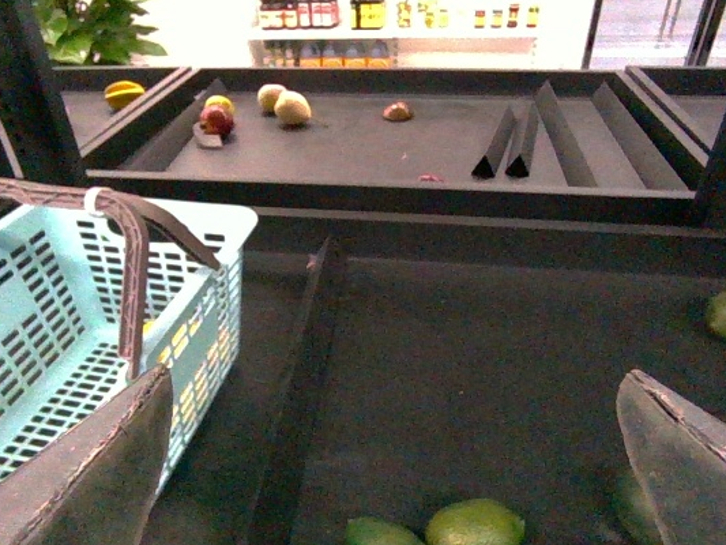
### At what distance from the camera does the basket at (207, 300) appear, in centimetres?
50.8 cm from the camera.

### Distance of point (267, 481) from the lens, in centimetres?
Maybe 45.6 cm.

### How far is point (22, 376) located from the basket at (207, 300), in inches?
Close to 10.1 in.

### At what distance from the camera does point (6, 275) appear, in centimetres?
Maybe 56.8 cm.

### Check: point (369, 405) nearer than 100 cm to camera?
Yep

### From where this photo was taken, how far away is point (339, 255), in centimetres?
It's 82.6 cm away.

